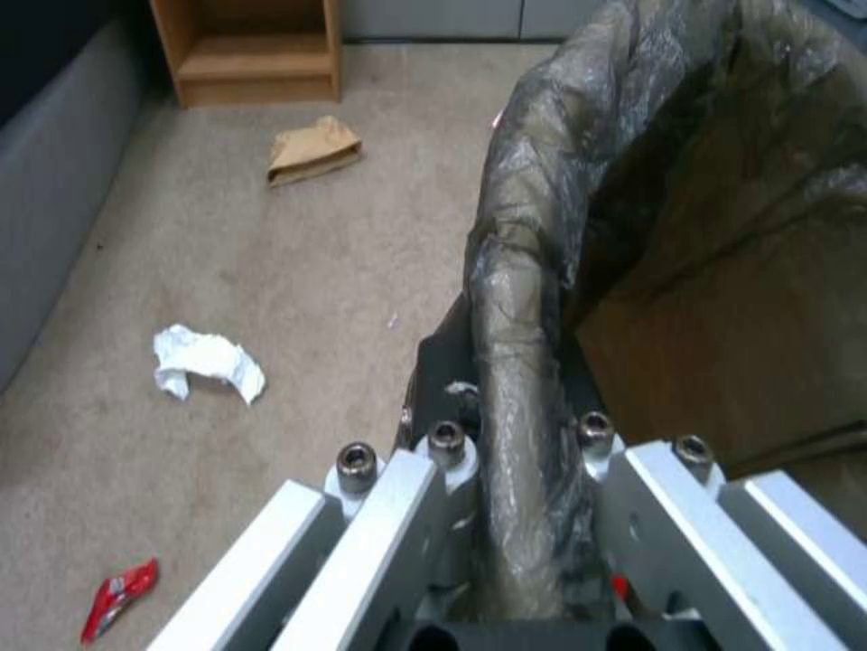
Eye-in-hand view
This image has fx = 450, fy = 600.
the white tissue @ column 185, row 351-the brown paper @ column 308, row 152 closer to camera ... white tissue
